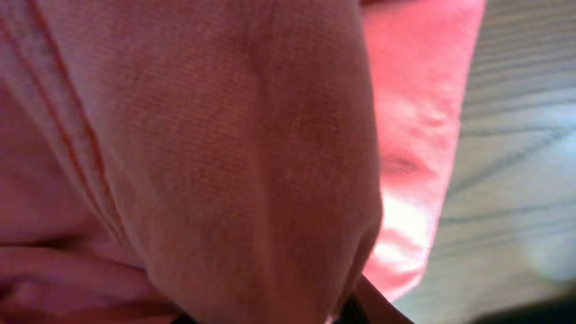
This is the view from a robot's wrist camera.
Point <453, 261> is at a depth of 8.7in.
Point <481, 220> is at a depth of 7.9in.
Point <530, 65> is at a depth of 5.8in.
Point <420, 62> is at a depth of 5.1in.
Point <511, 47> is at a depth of 5.5in.
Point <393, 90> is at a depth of 5.2in.
